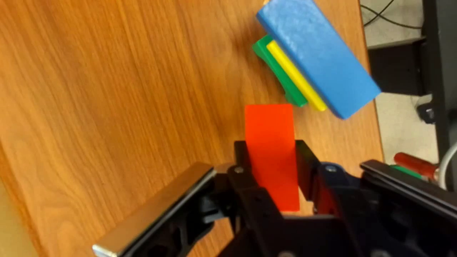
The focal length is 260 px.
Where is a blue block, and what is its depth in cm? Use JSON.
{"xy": [292, 20], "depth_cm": 15.9}
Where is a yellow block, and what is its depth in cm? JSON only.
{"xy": [286, 64], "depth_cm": 18.1}
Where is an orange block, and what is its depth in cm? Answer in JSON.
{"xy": [270, 136], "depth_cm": 16.4}
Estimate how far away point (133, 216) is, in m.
0.094
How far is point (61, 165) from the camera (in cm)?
23.5
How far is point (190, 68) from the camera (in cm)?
22.3
